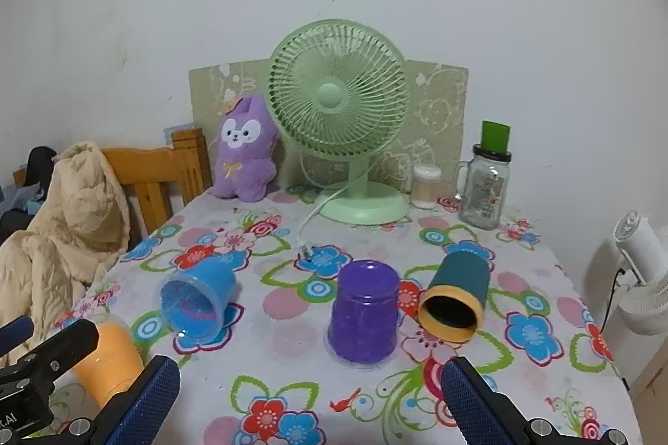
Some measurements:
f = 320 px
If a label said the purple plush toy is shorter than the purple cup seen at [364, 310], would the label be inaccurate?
Yes
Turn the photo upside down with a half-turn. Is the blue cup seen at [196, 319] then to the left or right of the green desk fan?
Right
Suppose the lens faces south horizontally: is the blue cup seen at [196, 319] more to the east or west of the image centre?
East
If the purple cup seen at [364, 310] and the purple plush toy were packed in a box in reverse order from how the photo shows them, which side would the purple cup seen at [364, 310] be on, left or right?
Left
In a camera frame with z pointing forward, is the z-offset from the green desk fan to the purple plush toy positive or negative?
Positive
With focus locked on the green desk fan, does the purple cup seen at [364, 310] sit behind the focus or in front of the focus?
In front of the focus
